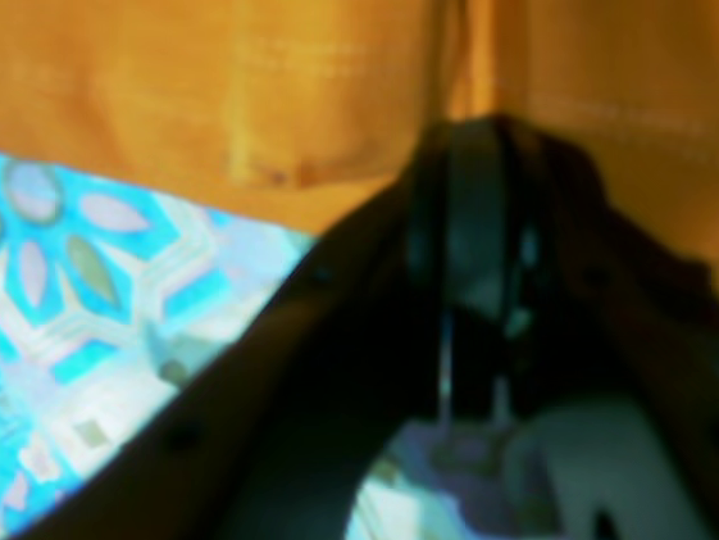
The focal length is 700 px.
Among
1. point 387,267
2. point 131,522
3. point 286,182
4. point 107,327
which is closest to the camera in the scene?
point 131,522

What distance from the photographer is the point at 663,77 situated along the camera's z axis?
98 mm

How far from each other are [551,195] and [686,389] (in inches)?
1.38

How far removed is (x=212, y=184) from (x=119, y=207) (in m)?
0.029

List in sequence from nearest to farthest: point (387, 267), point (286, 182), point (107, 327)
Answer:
point (387, 267) → point (286, 182) → point (107, 327)

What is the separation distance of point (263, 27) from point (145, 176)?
40 millimetres

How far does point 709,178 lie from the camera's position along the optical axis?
3.89 inches

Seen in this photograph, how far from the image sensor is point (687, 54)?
0.313 feet

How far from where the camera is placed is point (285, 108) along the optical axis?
12.4 centimetres

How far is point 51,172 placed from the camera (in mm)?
160

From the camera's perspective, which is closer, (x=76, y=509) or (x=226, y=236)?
(x=76, y=509)

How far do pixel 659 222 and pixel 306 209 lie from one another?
0.203 feet

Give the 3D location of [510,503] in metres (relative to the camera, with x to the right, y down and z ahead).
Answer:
(0.030, 0.045, 0.135)

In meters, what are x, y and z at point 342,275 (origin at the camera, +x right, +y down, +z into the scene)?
(-0.002, 0.000, 0.091)

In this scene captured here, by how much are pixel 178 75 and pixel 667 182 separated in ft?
0.292

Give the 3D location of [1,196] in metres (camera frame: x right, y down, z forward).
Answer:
(-0.078, -0.017, 0.170)

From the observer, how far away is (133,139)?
5.55 inches

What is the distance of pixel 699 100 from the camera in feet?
0.316

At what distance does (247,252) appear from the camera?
0.143 meters

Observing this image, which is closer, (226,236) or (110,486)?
(110,486)

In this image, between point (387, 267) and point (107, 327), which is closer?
point (387, 267)

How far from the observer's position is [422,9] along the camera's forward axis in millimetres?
111

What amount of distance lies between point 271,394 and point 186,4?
8.5cm
